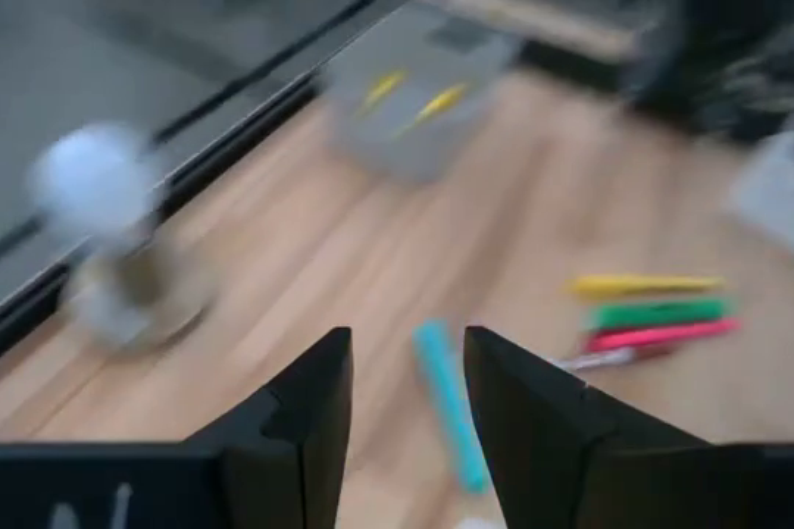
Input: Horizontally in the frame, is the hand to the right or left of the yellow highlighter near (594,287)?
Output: left
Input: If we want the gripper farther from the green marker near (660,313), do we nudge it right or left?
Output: left
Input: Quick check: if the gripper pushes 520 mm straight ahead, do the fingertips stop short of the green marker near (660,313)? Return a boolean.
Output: false
